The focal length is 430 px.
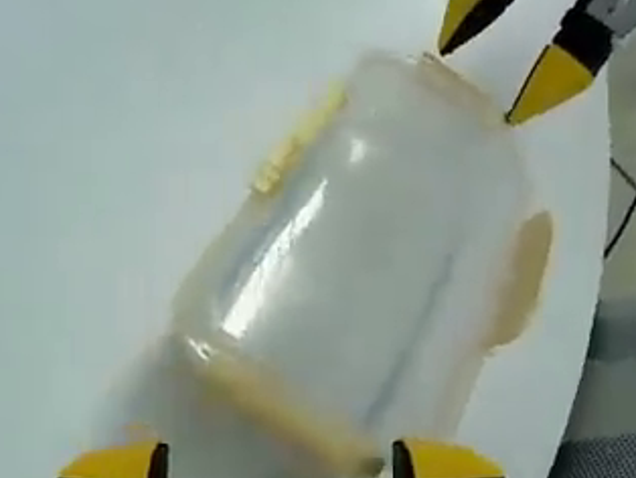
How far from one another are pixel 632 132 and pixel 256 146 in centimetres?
271.6

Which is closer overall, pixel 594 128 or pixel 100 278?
pixel 100 278

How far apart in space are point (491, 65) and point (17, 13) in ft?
1.29

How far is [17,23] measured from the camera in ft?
0.72

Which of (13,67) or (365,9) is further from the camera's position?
(365,9)

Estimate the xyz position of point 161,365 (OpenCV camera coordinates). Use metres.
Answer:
(-0.072, 0.058, 0.182)

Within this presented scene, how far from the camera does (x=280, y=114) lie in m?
0.25

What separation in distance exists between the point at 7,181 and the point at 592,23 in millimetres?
300

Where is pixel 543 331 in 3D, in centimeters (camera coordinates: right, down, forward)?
(15.3, 6.1, 25.6)

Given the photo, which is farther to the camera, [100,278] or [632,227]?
[632,227]

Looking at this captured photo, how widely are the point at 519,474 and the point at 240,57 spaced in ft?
1.04

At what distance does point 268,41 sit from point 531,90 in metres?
0.18

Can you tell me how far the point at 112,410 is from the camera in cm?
16.7

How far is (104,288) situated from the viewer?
0.18m

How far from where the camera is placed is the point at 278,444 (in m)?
0.18

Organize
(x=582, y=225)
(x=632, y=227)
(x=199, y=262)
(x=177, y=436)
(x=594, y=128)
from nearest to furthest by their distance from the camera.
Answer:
(x=177, y=436) → (x=199, y=262) → (x=582, y=225) → (x=594, y=128) → (x=632, y=227)

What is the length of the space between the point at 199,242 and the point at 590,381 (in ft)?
0.99

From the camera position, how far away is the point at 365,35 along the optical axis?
0.30 meters

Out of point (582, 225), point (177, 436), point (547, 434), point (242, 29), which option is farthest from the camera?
point (582, 225)

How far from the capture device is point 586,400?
0.27 metres

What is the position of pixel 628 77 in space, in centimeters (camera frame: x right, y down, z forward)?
(224.1, -115.0, 231.8)

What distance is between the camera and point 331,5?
0.31 meters

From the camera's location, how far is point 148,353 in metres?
0.18
